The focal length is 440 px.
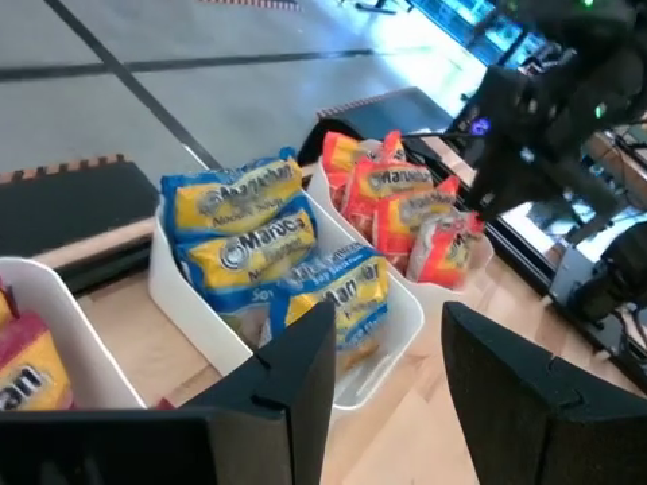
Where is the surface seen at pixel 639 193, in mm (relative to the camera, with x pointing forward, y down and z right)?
(1465, -174, 1115)

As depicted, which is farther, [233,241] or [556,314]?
[556,314]

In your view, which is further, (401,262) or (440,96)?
(440,96)

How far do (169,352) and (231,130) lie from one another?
5.978 ft

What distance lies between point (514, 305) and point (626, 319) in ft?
0.723

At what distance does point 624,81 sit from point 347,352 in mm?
305

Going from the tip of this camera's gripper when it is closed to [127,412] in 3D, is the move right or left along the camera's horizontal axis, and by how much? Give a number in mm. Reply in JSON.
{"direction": "left", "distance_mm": 33}

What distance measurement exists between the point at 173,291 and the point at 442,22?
15.749 feet

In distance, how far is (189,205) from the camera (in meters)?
0.306

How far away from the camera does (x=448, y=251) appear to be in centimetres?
40.8

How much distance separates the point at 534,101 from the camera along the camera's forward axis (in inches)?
13.07

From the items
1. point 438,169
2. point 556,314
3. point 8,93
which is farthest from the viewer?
point 8,93

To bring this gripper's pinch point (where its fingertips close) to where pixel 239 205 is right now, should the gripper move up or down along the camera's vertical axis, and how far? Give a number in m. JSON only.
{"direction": "up", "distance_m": 0.049}

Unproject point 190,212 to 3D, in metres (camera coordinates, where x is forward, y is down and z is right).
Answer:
(0.308, -0.021, -0.091)

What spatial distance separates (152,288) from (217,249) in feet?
0.254

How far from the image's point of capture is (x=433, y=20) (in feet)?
14.420

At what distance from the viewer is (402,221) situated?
1.400 feet

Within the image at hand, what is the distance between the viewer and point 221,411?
0.124 feet

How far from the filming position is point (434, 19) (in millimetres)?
4388

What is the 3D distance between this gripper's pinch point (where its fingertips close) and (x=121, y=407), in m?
0.184

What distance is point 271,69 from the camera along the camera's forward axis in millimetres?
2629

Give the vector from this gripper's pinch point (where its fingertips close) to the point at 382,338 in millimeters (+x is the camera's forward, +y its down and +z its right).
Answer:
(272, 64, 35)

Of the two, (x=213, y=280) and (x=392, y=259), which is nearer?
(x=213, y=280)

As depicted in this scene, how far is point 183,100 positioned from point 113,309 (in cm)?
186.2

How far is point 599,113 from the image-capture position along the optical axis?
1.101ft

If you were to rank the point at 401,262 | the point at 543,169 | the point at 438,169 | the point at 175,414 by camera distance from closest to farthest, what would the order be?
the point at 175,414
the point at 543,169
the point at 401,262
the point at 438,169

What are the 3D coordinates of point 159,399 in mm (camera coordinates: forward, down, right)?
(305, 108, -113)
